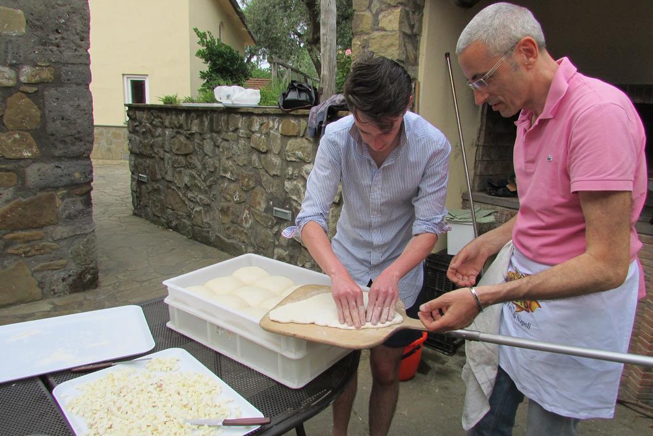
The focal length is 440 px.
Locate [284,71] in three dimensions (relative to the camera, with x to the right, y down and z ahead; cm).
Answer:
(-87, -303, 910)

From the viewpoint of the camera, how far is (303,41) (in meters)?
15.6

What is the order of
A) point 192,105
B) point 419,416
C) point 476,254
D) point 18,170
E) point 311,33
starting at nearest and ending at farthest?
point 476,254 → point 419,416 → point 18,170 → point 192,105 → point 311,33

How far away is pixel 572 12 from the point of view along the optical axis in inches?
150

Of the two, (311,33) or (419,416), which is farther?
(311,33)

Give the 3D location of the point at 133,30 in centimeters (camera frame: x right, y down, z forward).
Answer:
(-520, -504, 1181)

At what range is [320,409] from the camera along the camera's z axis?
1.18 meters

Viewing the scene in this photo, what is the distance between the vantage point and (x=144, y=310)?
1.64 meters

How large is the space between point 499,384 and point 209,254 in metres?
3.87

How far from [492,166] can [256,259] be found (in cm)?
282

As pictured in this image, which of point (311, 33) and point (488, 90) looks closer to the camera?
point (488, 90)

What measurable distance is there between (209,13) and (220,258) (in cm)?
1084

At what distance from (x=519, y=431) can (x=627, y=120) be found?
1.96m

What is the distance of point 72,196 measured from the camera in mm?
3522

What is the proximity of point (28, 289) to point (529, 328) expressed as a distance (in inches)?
145

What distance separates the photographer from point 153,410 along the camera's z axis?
108cm

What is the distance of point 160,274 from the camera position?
4.27 meters

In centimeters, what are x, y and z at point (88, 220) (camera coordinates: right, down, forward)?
(-199, 2, 366)

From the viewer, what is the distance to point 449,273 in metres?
1.64

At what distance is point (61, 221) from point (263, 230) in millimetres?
1696

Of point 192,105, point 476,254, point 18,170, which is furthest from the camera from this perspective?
point 192,105

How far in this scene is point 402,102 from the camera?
1.41 m

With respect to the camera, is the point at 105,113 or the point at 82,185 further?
the point at 105,113
